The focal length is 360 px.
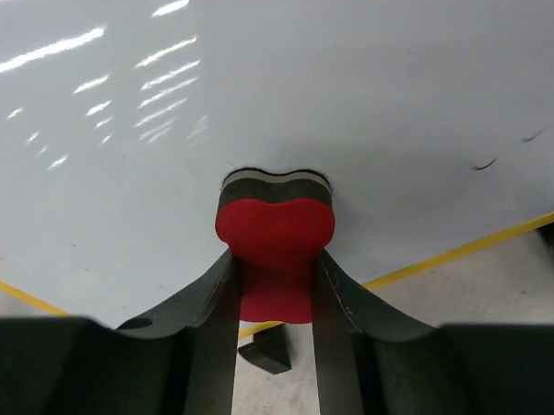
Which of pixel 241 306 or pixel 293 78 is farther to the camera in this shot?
pixel 241 306

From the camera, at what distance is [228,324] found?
0.107 m

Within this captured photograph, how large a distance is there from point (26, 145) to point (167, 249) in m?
0.063

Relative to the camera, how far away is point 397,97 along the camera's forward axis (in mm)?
111

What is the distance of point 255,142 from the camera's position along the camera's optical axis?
12.0 centimetres

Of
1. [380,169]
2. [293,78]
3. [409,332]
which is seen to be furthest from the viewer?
[380,169]

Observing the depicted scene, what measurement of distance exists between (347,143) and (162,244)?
3.43 inches

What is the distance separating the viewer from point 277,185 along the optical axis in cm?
12.4

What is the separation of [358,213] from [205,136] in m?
0.065

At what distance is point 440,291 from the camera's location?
6.58 inches

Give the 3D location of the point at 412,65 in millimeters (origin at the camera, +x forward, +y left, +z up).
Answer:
(106, -40, 42)

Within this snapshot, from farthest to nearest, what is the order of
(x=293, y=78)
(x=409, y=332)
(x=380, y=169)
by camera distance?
(x=380, y=169) → (x=293, y=78) → (x=409, y=332)

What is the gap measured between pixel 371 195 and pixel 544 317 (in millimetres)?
90

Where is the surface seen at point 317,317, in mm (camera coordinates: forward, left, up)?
(125, -14, -38)

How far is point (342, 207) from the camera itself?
14.0 cm

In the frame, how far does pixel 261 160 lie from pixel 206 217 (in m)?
0.035

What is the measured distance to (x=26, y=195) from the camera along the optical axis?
135 mm

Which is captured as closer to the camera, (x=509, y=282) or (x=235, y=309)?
(x=235, y=309)

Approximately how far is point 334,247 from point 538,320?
8.8 centimetres

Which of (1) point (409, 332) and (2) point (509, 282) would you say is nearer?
(1) point (409, 332)

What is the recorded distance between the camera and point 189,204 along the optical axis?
0.139 metres

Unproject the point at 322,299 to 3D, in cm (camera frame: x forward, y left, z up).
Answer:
(11.0, -1.4, -2.8)

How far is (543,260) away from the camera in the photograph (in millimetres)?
149
